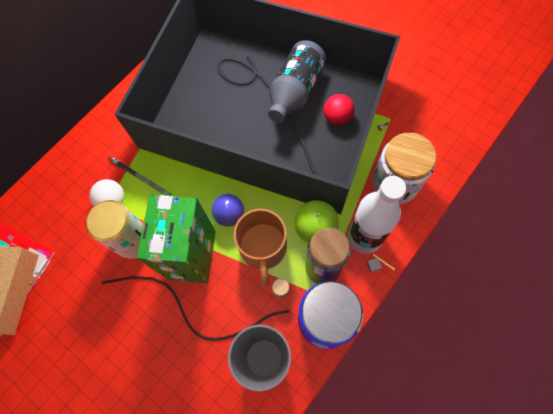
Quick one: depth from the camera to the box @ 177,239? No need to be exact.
24 inches.
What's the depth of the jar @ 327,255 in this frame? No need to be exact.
24 inches.
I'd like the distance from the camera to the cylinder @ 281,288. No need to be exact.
28 inches.
